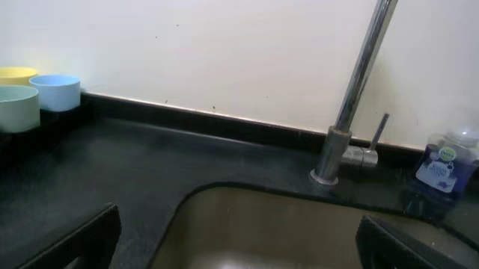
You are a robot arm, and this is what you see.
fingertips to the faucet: 32.7 centimeters.
